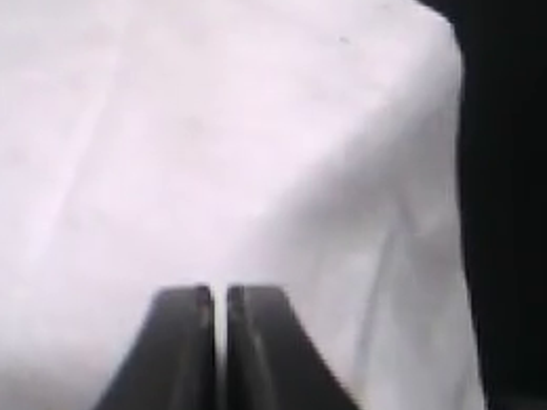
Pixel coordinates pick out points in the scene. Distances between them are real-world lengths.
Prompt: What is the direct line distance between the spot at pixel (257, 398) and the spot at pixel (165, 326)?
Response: 16 mm

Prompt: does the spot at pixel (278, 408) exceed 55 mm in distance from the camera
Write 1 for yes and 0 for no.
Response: 1

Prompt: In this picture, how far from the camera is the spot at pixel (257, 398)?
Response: 92 mm

